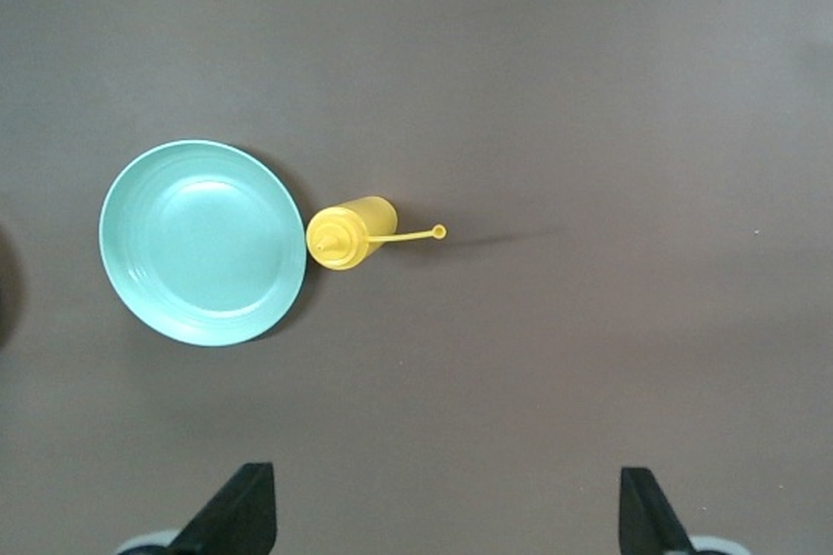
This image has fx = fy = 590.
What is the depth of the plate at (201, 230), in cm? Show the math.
Actual size ~ 19.8 cm
Edges: (202, 141), (202, 345)
Size in pixels = 345 - 141 = 204 px
Distance from the camera = focal length * actual size / size in pixels = 590 * 19.8 / 204 = 57.3 cm
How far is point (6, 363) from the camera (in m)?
0.61
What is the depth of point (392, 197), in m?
0.57
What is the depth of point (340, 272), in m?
0.59
